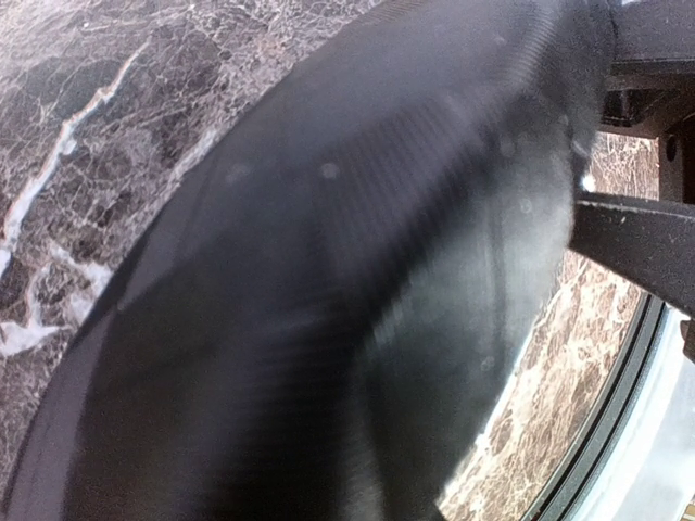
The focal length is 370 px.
Let me know how far beyond the spot at (236, 16) the spot at (598, 399) sits along the viewing direction.
Answer:
6.6 cm
Let me know how far beyond the spot at (125, 173) the spot at (657, 174) sits along the viewing direction.
Answer:
12.4 cm
Distance from the spot at (161, 36) to the spot at (598, 399)?
Answer:
25.2 cm
